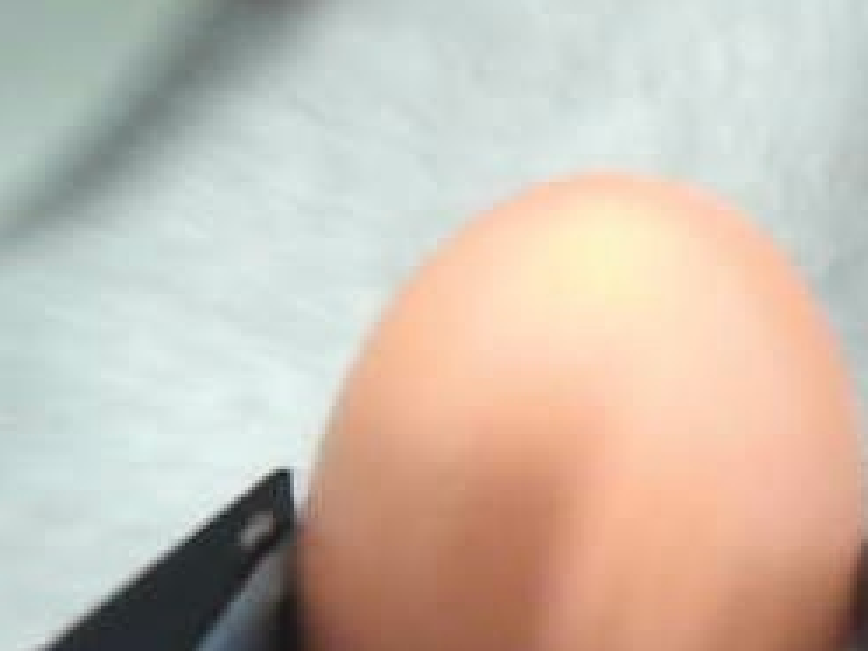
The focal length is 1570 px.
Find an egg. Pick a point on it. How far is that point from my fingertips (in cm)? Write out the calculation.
Where the fingertips would meet: at (575, 509), depth: about 13.4 cm
Egg: at (575, 561), depth: about 9.9 cm
Forward = object depth - fingertip depth = 9.9 - 13.4 = -3.5 cm
Right of the fingertips: about 0.0 cm
Down from the fingertips: about -0.4 cm
Straight-line distance = sqrt(forward^2 + right^2 + down^2) = sqrt((-3.5)^2 + 0.0^2 + (-0.4)^2) = 3.5 cm
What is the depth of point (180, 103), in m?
0.251
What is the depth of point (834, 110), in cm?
23.9
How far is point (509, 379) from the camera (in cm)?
10.4
